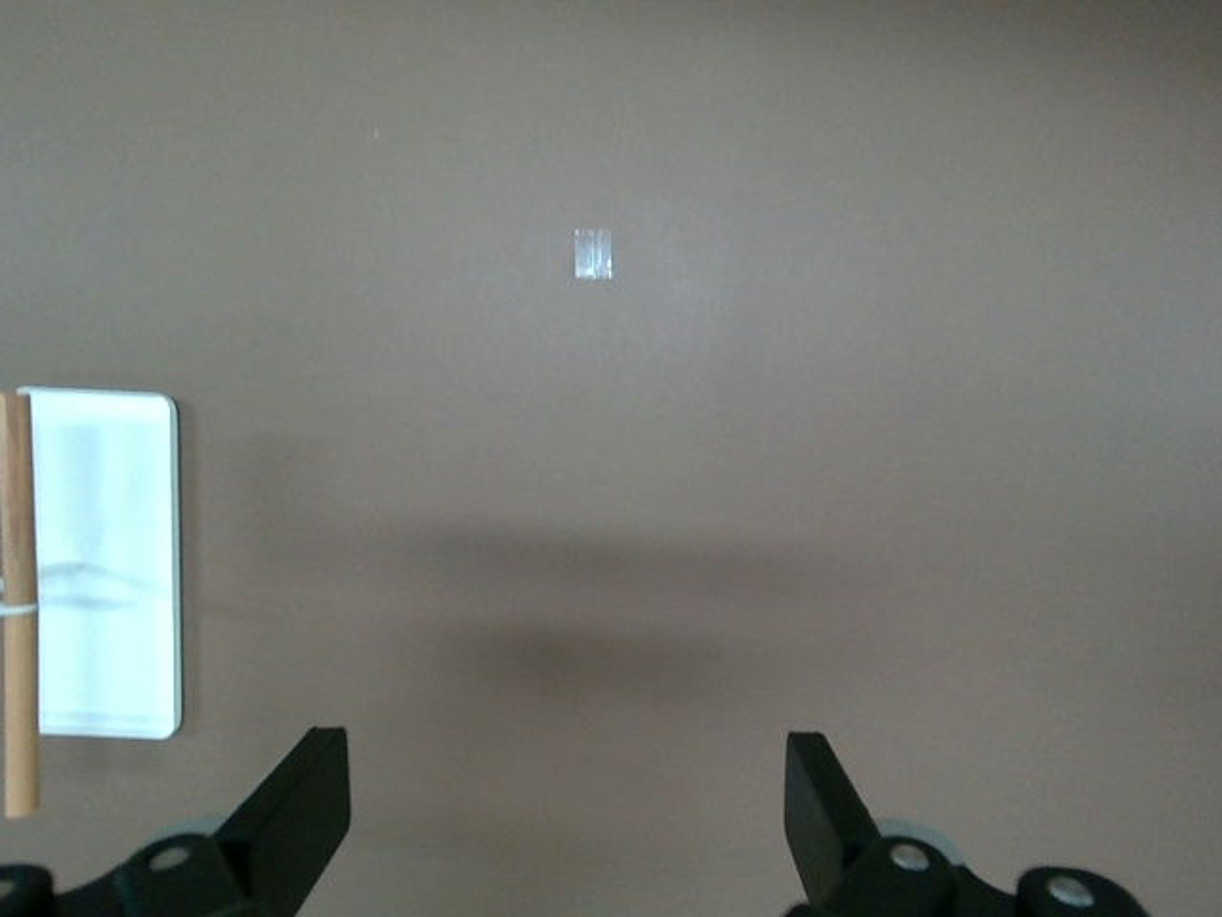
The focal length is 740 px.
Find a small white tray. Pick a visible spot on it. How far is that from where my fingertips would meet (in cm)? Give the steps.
Where the fingertips would meet: at (570, 746), depth ≈ 16.4 cm
Small white tray: at (104, 444), depth ≈ 49.7 cm
Ahead = object depth - fingertip depth = 49.7 - 16.4 = 33.3 cm
Right of the fingertips ≈ -33.7 cm
Down from the fingertips ≈ -7.8 cm
Distance = √(ahead² + right² + down²) = √(33.3² + (-33.7)² + (-7.8)²) = 48.0 cm
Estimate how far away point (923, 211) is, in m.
0.48
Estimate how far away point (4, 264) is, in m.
0.49
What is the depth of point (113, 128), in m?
0.48
